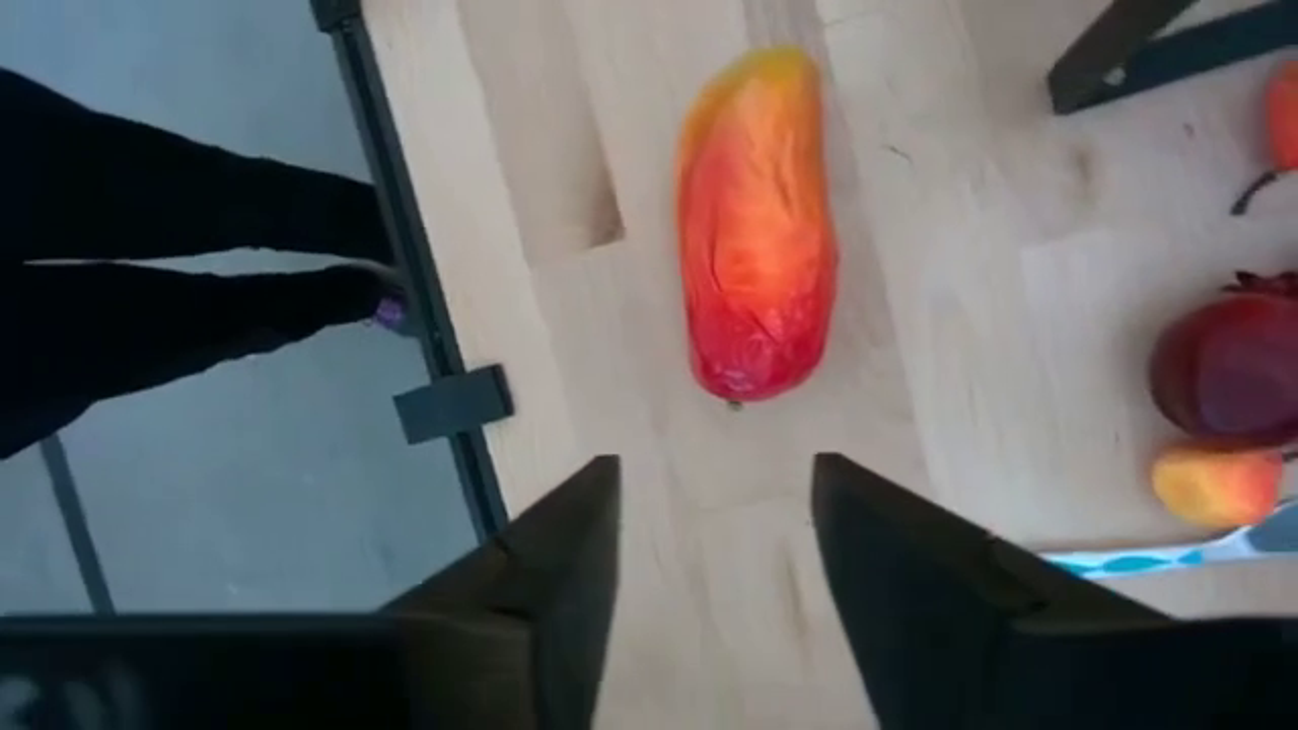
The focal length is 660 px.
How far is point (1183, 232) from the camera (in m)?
0.22
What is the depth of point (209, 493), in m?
1.35
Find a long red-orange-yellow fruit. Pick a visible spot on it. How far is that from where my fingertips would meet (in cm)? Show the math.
Where the fingertips would meet: pixel (716, 479), depth ~ 10.9 cm
Long red-orange-yellow fruit: pixel (755, 224), depth ~ 20.7 cm
Ahead = object depth - fingertip depth = 20.7 - 10.9 = 9.8 cm
Right of the fingertips ~ 2.2 cm
Down from the fingertips ~ -6.4 cm
Distance = sqrt(ahead**2 + right**2 + down**2) = sqrt(9.8**2 + 2.2**2 + (-6.4)**2) = 11.9 cm
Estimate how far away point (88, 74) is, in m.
1.38
